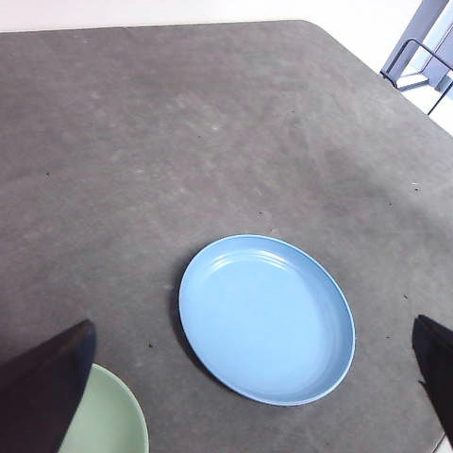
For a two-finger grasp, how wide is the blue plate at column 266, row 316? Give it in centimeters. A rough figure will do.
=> 20
